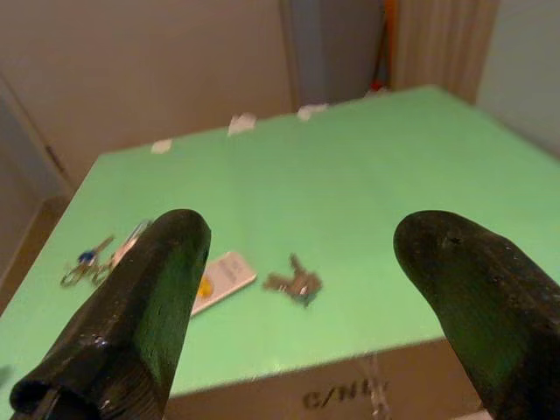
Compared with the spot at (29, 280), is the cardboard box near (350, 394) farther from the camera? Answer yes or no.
No
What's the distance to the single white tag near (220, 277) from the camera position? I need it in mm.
342 millimetres
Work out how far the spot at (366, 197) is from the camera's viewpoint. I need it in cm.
41.3 centimetres
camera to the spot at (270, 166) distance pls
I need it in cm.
49.7 centimetres
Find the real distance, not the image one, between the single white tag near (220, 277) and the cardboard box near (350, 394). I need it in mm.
153 millimetres
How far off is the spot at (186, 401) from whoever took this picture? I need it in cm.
26.7 centimetres
